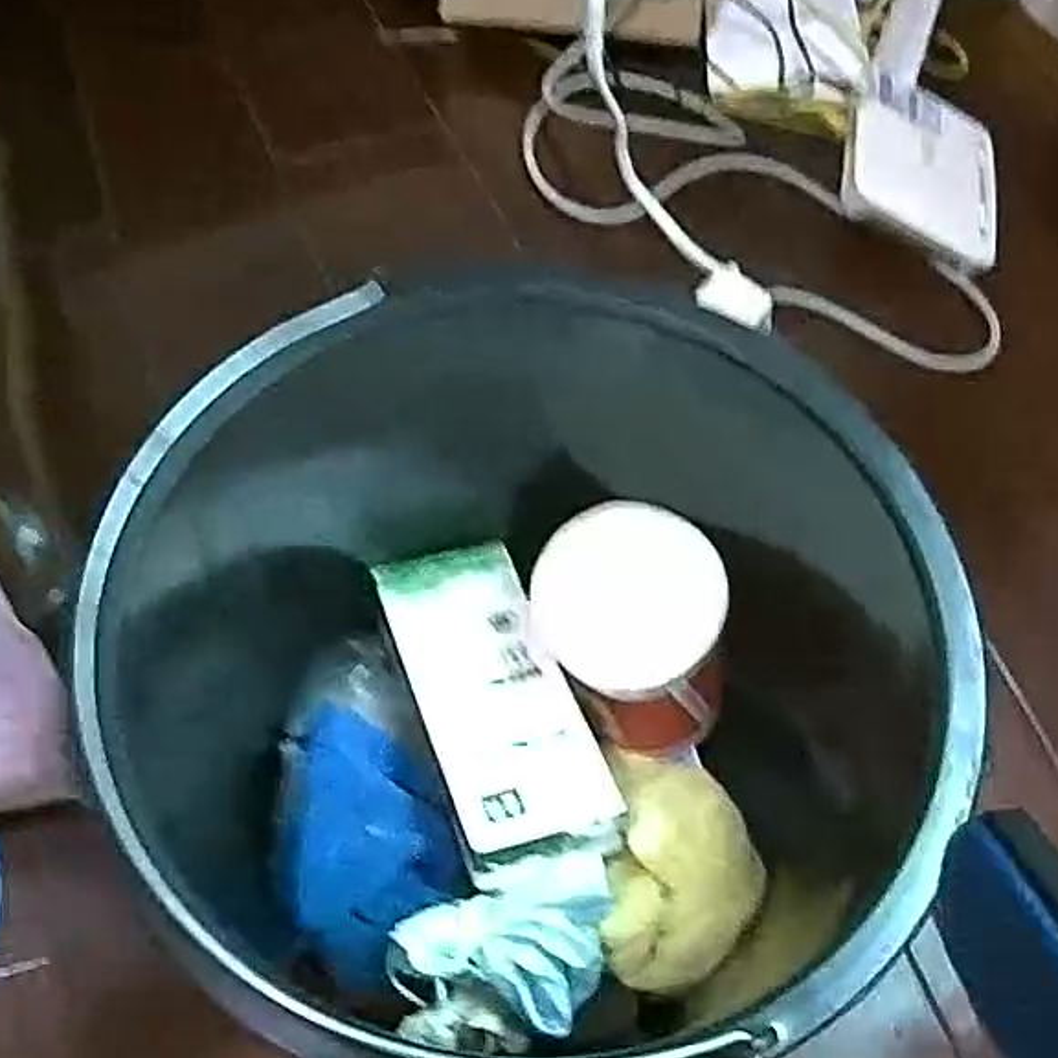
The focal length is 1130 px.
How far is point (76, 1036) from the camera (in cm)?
43.7
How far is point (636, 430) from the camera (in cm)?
38.0
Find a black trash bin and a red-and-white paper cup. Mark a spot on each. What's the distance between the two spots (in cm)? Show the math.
Black trash bin: at (408, 421), depth ≈ 38.2 cm
Red-and-white paper cup: at (632, 586), depth ≈ 38.6 cm
Difference across the image ≈ 9.5 cm
Depth difference = 38.6 - 38.2 = 0.4 cm
Total distance = √(difference across the image² + depth difference²) = √(9.5² + 0.4²) = 9.5 cm
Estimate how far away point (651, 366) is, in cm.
35.5
